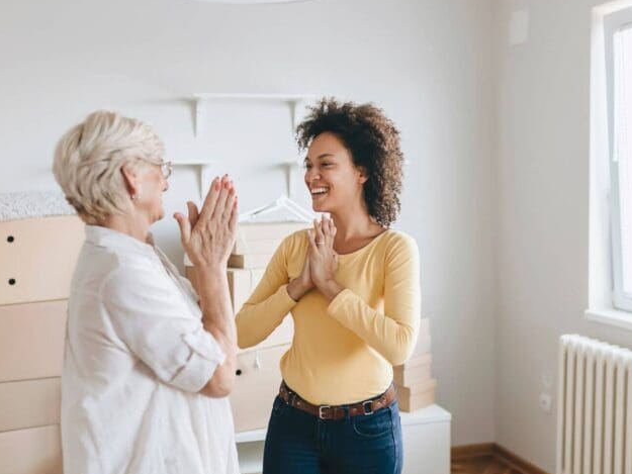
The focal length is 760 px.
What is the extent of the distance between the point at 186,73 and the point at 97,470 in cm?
234

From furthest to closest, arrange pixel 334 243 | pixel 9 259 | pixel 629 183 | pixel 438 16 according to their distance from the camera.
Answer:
1. pixel 438 16
2. pixel 629 183
3. pixel 9 259
4. pixel 334 243

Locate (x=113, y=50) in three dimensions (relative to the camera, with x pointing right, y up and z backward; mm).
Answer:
(-877, 811, -3255)

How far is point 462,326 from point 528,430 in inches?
23.0

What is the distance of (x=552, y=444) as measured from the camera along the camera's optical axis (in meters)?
3.49

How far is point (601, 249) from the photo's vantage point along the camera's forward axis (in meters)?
3.23

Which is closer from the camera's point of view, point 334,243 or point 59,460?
point 334,243

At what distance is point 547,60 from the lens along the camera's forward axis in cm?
342

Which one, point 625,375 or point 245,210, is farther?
point 245,210

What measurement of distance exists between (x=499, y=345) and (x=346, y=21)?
180cm

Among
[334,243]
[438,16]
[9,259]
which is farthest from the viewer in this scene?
[438,16]

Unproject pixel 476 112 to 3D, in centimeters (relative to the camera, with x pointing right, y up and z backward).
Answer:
(82, 63, -384)

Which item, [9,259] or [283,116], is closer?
[9,259]

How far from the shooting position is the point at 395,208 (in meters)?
2.06

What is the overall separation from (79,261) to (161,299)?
186 mm

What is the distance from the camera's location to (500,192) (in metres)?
3.85

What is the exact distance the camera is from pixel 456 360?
3865mm

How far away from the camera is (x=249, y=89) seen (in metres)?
3.46

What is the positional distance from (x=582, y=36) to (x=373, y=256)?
185cm

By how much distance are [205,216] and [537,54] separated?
8.29ft

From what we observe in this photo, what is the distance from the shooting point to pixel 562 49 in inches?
131

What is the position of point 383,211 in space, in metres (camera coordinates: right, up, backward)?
(0.18, 0.07, -2.01)

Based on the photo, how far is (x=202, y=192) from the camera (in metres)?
3.40
